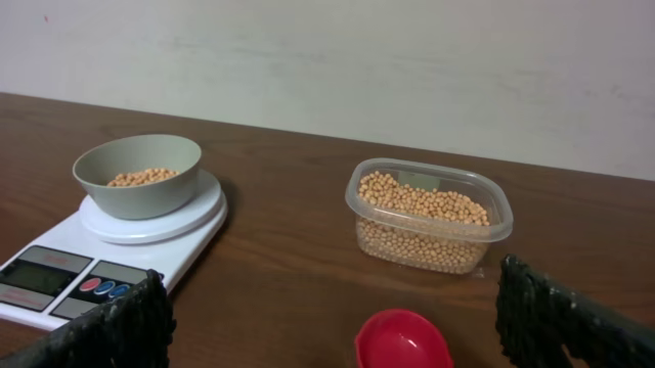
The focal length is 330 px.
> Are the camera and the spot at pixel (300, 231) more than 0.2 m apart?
Yes.
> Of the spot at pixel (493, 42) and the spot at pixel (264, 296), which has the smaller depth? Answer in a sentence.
Of the spot at pixel (493, 42) and the spot at pixel (264, 296), the camera is closer to the spot at pixel (264, 296).
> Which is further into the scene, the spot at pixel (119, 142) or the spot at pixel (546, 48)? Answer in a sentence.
Of the spot at pixel (119, 142) and the spot at pixel (546, 48), the camera is farther from the spot at pixel (546, 48).
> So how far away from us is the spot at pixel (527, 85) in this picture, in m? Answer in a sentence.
The z-distance from the camera to the spot at pixel (527, 85) is 0.523 m.
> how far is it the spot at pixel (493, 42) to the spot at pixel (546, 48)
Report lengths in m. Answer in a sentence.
A string stretched from the spot at pixel (493, 42) to the spot at pixel (546, 48) would measure 0.076 m.
